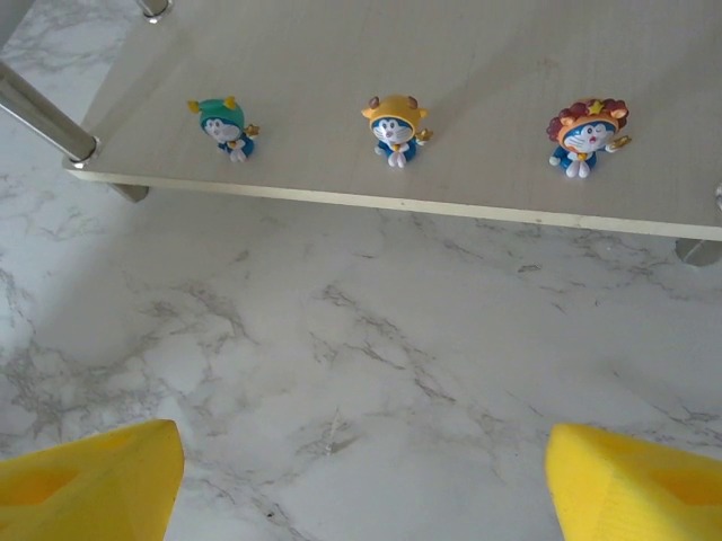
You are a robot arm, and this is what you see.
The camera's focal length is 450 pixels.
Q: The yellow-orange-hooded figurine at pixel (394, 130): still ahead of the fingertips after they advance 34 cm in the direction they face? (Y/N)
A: N
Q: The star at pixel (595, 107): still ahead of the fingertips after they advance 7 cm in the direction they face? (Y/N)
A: Y
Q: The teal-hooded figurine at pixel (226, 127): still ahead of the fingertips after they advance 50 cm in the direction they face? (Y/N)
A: N
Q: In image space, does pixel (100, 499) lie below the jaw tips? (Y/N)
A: Y.
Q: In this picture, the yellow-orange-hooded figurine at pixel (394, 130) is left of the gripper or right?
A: Confirmed: right.
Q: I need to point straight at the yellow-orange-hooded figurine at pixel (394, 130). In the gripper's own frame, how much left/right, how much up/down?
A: Aligning the claw with the yellow-orange-hooded figurine at pixel (394, 130) in the end effector's frame takes 1.7 cm right and 4.0 cm up.
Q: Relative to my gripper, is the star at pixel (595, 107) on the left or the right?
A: Right!
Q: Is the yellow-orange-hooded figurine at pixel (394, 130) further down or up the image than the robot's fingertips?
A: The yellow-orange-hooded figurine at pixel (394, 130) is further up in the image.
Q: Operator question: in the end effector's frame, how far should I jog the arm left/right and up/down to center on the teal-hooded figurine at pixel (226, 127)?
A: The in-plane displacement from the gripper axis to the teal-hooded figurine at pixel (226, 127) amounts to 9.3 cm left and 3.8 cm up.
